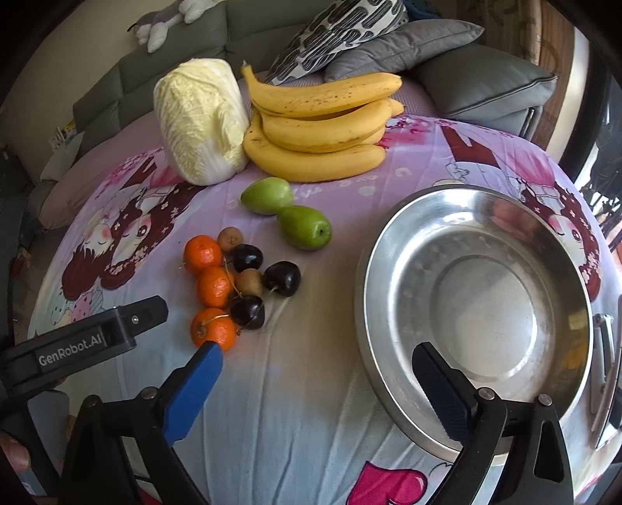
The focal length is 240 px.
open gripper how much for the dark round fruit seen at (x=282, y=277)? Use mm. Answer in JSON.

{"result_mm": 28}

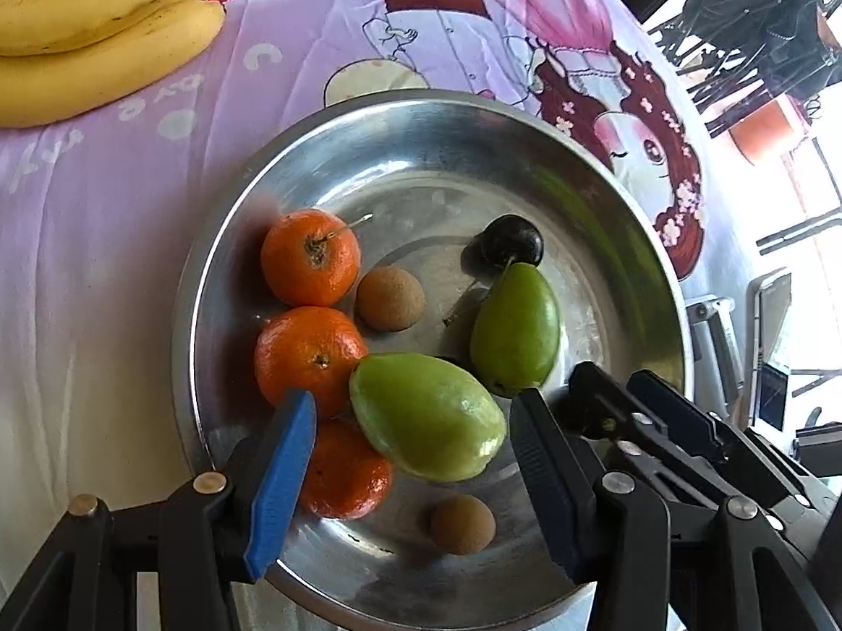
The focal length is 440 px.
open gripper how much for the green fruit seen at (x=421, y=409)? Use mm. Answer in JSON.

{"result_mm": 35}

